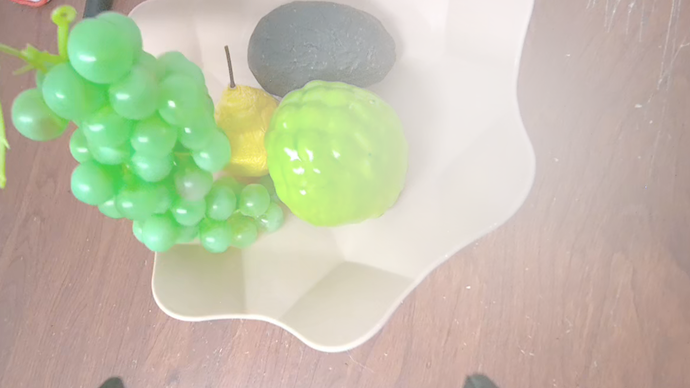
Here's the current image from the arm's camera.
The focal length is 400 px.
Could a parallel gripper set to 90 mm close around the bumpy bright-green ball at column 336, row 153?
Yes.

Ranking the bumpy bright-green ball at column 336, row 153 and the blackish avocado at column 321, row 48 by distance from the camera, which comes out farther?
The blackish avocado.

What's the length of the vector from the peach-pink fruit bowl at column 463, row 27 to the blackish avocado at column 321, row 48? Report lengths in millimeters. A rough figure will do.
77 mm.

